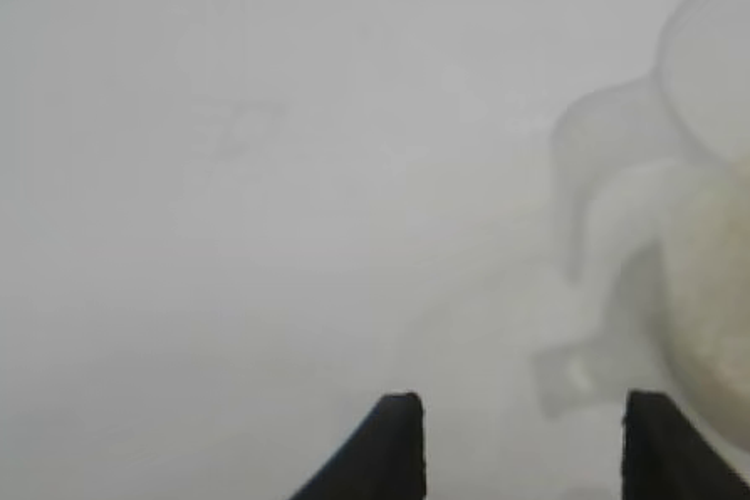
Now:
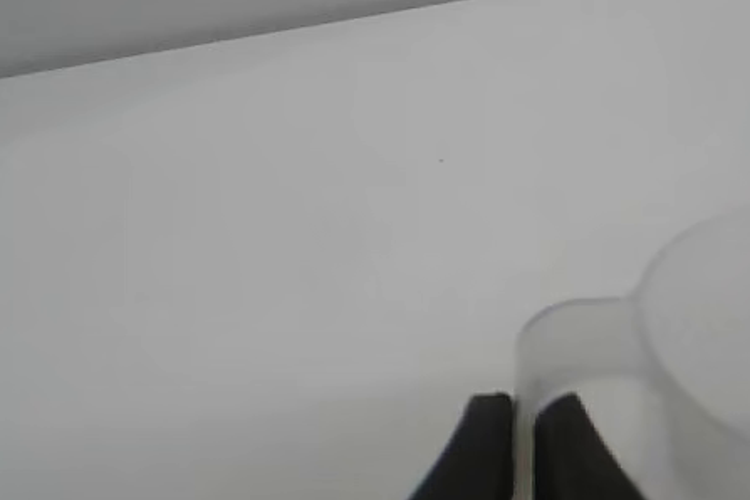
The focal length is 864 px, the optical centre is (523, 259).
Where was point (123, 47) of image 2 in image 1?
out of view
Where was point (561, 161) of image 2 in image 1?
[508, 30]
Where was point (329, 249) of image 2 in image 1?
[275, 123]
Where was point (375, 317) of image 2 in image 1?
[334, 186]
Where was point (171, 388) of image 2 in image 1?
[124, 266]
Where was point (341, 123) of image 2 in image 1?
[269, 0]
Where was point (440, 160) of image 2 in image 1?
[381, 32]
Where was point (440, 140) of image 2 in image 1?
[379, 13]
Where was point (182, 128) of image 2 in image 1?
[90, 10]
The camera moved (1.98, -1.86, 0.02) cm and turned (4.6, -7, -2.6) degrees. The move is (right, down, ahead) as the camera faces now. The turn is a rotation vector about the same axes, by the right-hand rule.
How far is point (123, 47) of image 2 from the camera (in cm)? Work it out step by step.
In image 1: out of view, so can't triangulate
Depth by eye ~ 39.5 cm
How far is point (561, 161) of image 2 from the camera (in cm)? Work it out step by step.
In image 1: (508, 30)
Lens distortion: small
Corrected for the turn = (508, 30) rotated by (-4.6, 7, 2.6) degrees = (622, 104)
Parallax in x = 622 - 561 = 61 px
Pixels from centre = 622 - 523 = 99 px
Depth = (focal length * move right - pixels from centre * move ahead) / parallax = (864 * 1.98 - 99 * 0.02) / 61 = (1710.72 - 1.98) / 61 = 1708.74 / 61 = 28.0 cm
